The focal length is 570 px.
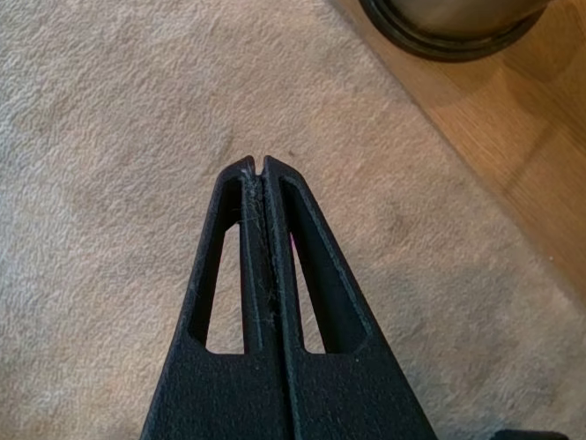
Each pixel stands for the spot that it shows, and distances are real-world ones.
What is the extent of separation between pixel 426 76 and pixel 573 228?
0.24 metres

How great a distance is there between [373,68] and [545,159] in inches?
8.73

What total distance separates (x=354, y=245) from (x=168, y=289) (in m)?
0.21

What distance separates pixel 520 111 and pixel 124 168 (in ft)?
1.49

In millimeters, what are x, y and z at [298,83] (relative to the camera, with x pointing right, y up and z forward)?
(3, 154, 657)

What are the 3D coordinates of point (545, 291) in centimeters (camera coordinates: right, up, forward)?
(28.1, -8.0, 69.9)

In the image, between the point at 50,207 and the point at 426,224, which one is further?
the point at 426,224

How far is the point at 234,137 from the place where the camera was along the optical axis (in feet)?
2.11

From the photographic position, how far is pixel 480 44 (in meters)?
0.67

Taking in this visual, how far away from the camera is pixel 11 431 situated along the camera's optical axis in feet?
1.97

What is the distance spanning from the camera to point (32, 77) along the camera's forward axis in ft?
1.99

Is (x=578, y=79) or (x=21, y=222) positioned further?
(x=578, y=79)

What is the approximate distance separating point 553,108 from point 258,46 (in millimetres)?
346

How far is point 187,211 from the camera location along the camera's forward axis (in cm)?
63.4

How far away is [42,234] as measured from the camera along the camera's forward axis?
0.61 metres

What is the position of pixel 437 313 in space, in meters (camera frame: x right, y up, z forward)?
(0.158, -0.105, 0.679)

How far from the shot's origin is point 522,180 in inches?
27.45

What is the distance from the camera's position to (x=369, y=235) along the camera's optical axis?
668 mm

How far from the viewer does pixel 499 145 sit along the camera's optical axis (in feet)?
2.28

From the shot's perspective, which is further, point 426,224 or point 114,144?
point 426,224

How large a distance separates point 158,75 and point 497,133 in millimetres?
391
